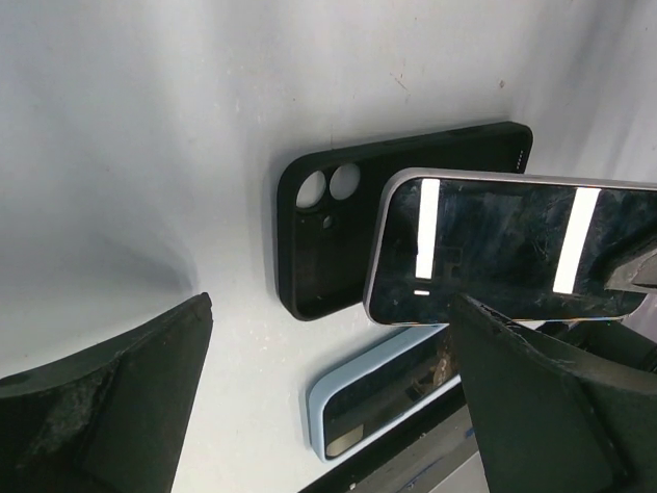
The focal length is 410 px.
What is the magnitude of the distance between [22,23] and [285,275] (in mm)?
110

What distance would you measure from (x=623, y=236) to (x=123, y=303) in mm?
208

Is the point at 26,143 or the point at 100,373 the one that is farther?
the point at 26,143

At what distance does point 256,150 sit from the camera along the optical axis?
0.143 meters

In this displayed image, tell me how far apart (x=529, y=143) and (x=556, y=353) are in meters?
0.168

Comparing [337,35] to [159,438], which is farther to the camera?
[337,35]

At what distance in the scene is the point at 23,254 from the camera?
0.379 feet

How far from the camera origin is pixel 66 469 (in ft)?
0.231

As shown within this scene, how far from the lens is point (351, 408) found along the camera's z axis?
23.7 cm

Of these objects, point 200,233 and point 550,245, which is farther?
point 550,245

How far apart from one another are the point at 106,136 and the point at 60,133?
1.1cm

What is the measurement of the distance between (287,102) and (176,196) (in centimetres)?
5.0

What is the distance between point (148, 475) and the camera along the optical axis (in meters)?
0.099

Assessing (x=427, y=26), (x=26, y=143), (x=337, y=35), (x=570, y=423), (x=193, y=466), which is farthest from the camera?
(x=193, y=466)

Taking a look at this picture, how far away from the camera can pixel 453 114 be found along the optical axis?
0.632ft

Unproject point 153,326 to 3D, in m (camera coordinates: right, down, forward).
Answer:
(-0.048, 0.022, 0.110)

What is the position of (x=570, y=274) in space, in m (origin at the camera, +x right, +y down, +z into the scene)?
(0.110, 0.013, 0.183)

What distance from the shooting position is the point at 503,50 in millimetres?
193

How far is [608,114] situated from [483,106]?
0.148 m

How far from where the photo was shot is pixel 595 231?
0.174 metres

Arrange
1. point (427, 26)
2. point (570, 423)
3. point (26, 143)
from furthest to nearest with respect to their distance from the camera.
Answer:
point (427, 26), point (26, 143), point (570, 423)

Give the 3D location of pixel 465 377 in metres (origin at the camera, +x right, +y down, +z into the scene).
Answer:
(0.044, 0.042, 0.130)

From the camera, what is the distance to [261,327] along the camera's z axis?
0.599 ft
